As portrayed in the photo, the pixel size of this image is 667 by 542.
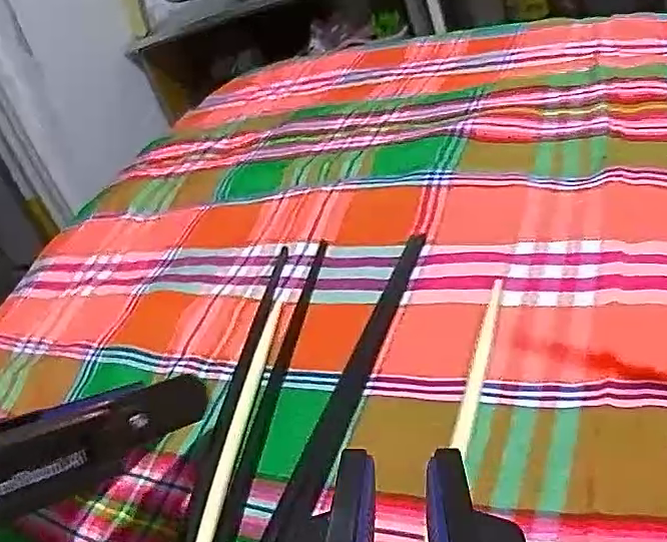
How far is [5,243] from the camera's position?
2.015 metres

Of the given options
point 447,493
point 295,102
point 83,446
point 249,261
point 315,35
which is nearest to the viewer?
point 447,493

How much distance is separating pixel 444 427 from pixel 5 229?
2.115 meters

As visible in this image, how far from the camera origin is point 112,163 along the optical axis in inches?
56.48

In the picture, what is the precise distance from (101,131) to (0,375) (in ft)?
3.806

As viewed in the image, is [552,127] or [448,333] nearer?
[448,333]

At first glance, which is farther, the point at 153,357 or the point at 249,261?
the point at 249,261

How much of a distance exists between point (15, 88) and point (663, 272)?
1.338 meters

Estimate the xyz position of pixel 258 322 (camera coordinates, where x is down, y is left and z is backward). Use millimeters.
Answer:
(25, 37, -300)

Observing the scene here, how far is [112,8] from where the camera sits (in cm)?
134.5

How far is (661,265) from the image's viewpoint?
239 mm

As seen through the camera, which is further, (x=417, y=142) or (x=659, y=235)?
(x=417, y=142)

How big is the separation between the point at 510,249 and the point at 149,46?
1.348 metres

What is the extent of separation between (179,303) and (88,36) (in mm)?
1225

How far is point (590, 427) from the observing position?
0.634ft

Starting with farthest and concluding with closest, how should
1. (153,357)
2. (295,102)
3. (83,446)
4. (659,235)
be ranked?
(295,102)
(153,357)
(659,235)
(83,446)

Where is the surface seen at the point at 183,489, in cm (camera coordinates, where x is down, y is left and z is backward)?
(8.7, 6.2, -23.5)

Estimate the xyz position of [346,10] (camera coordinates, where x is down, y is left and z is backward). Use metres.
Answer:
(-0.588, -0.019, -1.309)

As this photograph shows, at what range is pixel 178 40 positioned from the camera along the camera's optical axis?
4.893 ft

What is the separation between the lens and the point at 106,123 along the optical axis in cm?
139.4

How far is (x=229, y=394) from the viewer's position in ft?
0.877

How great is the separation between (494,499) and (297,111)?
15.80 inches

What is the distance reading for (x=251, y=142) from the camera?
48.4 centimetres
